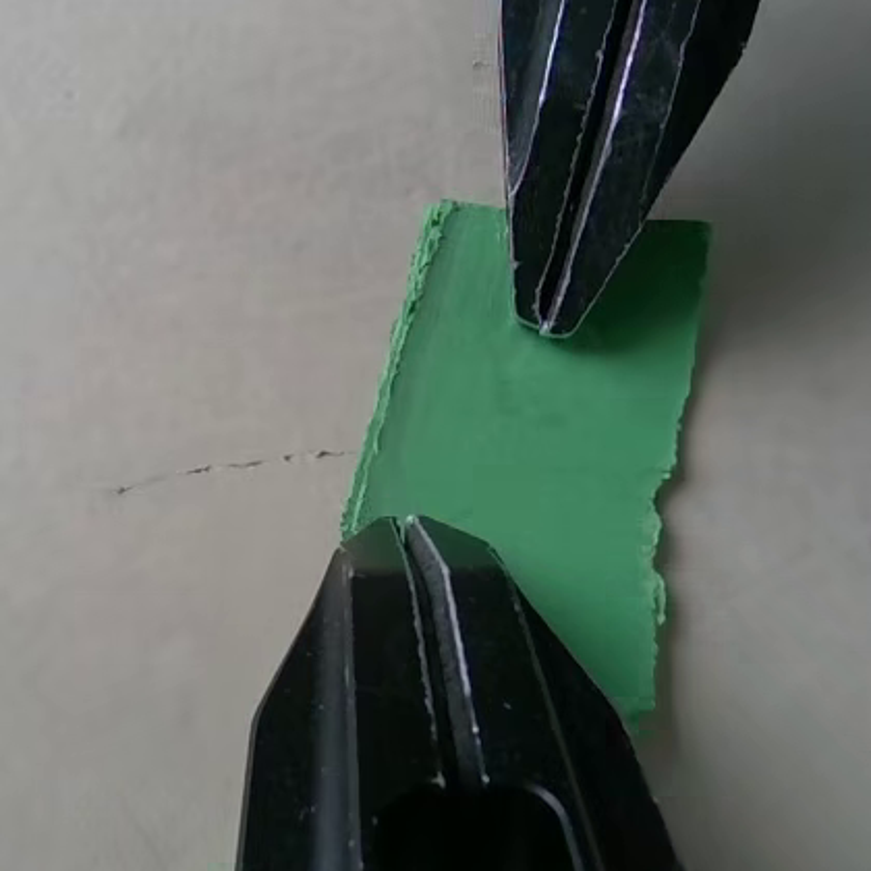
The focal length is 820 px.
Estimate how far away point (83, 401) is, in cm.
11.8
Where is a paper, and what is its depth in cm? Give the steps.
Position in the image: (517, 436)
Edge pixels: (368, 434), (670, 470)
Apparent size = sqrt((670 - 368)^2 + (470 - 434)^2) = 304 px
Physical size: about 4.1 cm
Distance = focal length * physical size / apparent size = 820 * 4.1 / 304 = 11.1 cm
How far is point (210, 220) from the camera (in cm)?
13.5
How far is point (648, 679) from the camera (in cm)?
9.7
